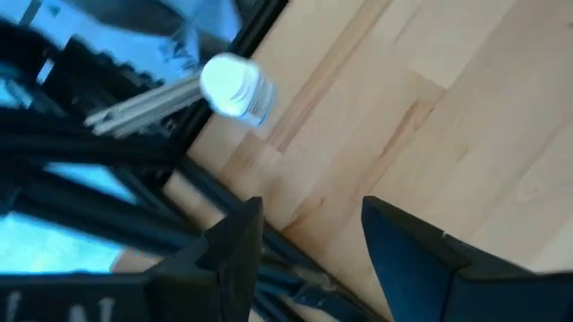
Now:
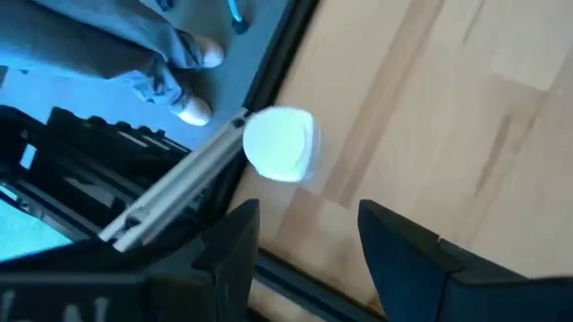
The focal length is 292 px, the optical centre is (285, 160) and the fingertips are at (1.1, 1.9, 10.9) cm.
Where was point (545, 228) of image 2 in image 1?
[420, 191]
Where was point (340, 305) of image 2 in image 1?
[267, 233]
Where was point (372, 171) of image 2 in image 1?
[308, 127]
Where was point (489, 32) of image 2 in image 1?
[415, 38]
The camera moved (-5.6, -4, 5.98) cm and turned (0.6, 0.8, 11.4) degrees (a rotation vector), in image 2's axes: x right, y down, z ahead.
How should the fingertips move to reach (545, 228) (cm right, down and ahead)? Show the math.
In image 1: (420, 191)
Lens distortion: small
With the camera's turn undone = (420, 191) rotated by (-0.6, -0.8, -11.4) degrees = (419, 167)
Parallax in x = 419 - 545 = -126 px
Pixels from centre = 419 - 285 = 134 px
Depth = (focal length · move right - pixels from centre · move ahead) / parallax = (292 · (-5.6) - 134 · 5.98) / (-126) = (-1635.2 - 801.32) / (-126) = -2436.52 / (-126) = 19.3 cm
Right of the camera ≈ 17.5 cm
Down from the camera ≈ 4.6 cm
From the fingertips = (right, down, depth) - fingertips = (17.5, 4.6, 19.3) - (1.1, 1.9, 10.9) = (16.4, 2.7, 8.4) cm
Would closing now pinch that exact spot? no
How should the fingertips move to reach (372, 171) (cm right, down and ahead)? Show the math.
In image 1: (308, 127)
Lens distortion: small
With the camera's turn undone = (308, 127) rotated by (-0.6, -0.8, -11.4) degrees = (297, 127)
Parallax in x = 297 - 372 = -75 px
Pixels from centre = 297 - 285 = 12 px
Depth = (focal length · move right - pixels from centre · move ahead) / parallax = (292 · (-5.6) - 12 · 5.98) / (-75) = (-1635.2 - 71.76) / (-75) = -1706.96 / (-75) = 22.8 cm
Right of the camera = (x - centre x) · depth / focal length = (372 - 285) · 22.8 / 292 = 6.8 cm
Down from the camera = (y - centre y) · depth / focal length = (171 - 160) · 22.8 / 292 = 0.9 cm
From the fingertips = (right, down, depth) - fingertips = (6.8, 0.9, 22.8) - (1.1, 1.9, 10.9) = (5.7, -1.0, 11.9) cm
Would closing now pinch that exact spot? no
